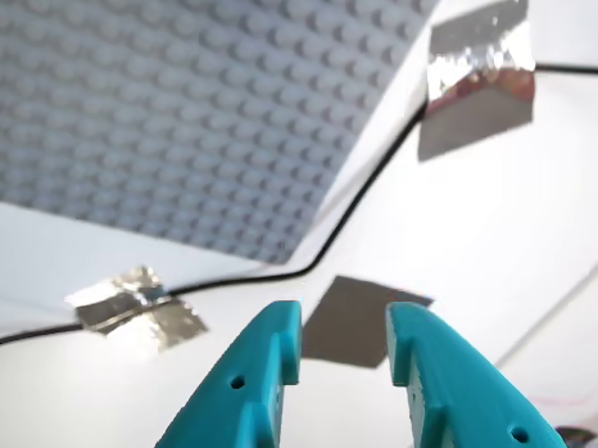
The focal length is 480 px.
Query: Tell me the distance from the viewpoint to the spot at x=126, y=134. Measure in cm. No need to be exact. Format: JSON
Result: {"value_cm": 14}
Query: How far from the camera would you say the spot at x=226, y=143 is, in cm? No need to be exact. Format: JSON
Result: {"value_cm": 15}
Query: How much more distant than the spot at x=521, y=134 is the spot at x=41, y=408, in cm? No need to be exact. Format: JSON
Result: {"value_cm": 4}
